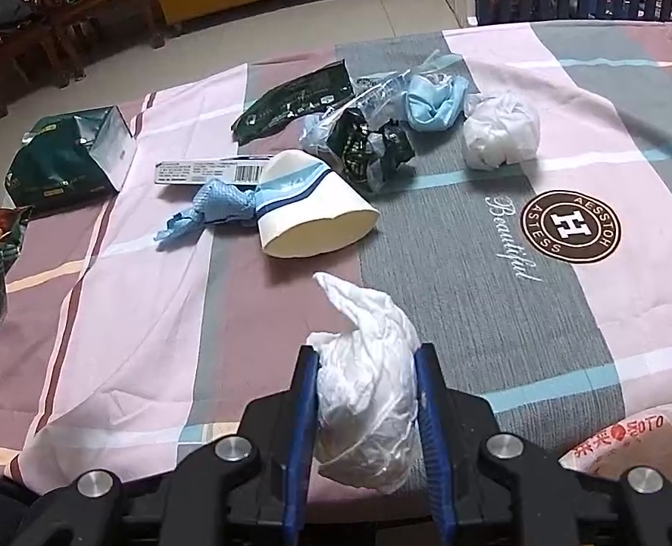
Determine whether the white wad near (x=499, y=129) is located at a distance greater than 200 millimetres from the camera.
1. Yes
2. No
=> 1
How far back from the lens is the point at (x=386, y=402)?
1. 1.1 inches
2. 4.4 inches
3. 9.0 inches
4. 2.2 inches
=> 2
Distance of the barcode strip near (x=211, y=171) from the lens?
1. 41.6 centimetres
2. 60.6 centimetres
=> 1
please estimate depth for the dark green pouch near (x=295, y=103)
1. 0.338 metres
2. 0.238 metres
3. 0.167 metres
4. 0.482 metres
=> 4
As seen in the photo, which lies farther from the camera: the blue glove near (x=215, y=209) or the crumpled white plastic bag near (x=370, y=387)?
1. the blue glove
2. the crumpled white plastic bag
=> 1
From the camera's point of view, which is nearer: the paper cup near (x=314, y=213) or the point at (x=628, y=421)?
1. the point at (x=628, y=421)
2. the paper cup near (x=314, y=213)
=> 1
